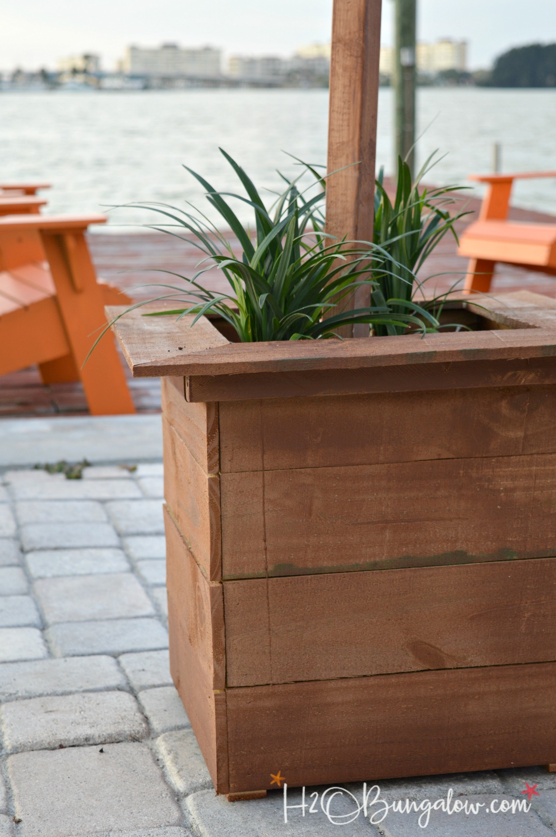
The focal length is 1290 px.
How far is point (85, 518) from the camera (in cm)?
248.7
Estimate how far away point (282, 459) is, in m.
1.49
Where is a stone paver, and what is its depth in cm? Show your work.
Location: (75, 488)
Opposite edges: (12, 488), (140, 489)
Apparent span = sqrt((140 - 12)^2 + (489 - 488)^2) = 128 px
Real span: about 26.5 cm
Distance = focal length * real span / apparent span = 1290 * 26.5 / 128 = 267.1 cm
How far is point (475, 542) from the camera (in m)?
1.56
